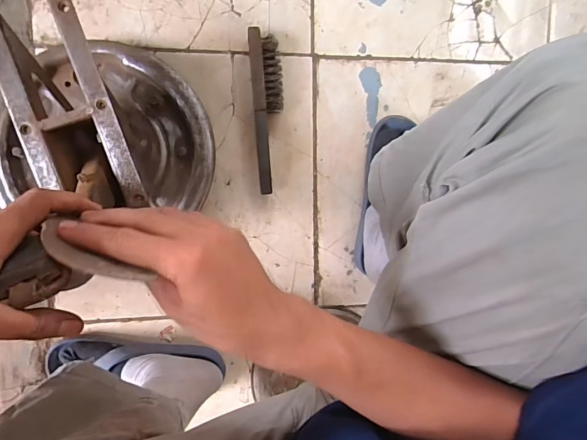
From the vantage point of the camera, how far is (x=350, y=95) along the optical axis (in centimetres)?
61.0

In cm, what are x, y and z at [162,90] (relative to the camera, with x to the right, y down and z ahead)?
(-18.5, -18.3, 54.6)

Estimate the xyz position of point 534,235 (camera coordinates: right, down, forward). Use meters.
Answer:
(0.140, 0.009, 0.223)

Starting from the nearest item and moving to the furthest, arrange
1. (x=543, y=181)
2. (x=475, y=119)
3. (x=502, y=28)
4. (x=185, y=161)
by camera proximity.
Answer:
(x=543, y=181)
(x=475, y=119)
(x=185, y=161)
(x=502, y=28)

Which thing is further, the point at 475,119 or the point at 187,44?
the point at 187,44

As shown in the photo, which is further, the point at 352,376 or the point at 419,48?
the point at 419,48

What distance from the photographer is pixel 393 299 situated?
0.353 meters

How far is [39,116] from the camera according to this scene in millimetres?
420

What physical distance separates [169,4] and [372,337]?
1.773 feet

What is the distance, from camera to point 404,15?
1.973ft

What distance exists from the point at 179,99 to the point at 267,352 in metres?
0.410

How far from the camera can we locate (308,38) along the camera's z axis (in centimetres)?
59.0

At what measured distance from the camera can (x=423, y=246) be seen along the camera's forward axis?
29.6cm

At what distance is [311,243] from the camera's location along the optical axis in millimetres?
627

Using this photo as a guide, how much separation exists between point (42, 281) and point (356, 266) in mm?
471

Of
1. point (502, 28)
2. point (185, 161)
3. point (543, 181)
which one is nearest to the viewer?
point (543, 181)

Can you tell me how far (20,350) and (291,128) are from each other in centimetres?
53.8

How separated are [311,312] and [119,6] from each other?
535mm

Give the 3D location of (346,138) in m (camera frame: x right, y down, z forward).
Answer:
(0.085, -0.130, 0.615)

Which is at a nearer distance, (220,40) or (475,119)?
(475,119)

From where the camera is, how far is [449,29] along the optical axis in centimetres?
61.4

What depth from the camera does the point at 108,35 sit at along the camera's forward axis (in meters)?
0.562

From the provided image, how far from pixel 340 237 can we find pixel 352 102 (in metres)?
0.217
